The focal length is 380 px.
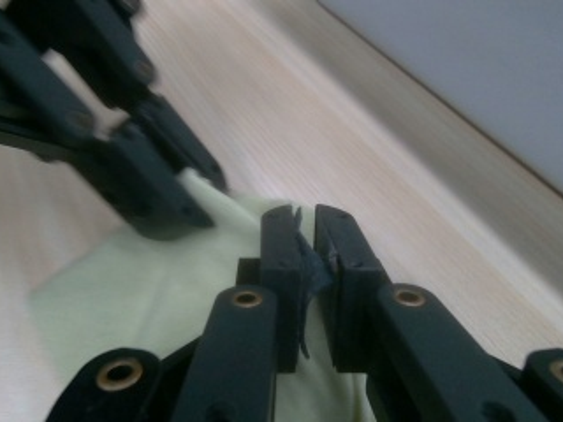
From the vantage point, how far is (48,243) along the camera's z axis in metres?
0.150

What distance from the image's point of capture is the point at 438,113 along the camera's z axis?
0.179 m

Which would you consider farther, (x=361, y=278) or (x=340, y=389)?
(x=340, y=389)

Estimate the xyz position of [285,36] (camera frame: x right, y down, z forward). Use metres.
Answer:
(0.002, -0.099, 0.216)

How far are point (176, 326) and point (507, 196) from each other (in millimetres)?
134

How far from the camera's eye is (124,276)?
13.0 cm

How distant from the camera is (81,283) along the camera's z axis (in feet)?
0.429

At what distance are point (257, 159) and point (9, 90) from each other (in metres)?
0.097

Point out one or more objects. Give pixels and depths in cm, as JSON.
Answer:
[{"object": "cloth", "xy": [160, 291], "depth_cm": 12.1}]

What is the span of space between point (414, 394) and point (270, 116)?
0.150m

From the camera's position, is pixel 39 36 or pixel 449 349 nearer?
pixel 449 349

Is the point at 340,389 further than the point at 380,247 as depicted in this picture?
No

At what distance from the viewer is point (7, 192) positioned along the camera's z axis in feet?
0.539

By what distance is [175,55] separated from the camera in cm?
21.2

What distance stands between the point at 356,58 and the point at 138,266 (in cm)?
15.1

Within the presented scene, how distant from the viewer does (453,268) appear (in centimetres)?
13.9

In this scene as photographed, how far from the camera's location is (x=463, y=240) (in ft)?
0.475

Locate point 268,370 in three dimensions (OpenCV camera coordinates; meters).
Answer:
(-0.002, 0.021, 0.051)
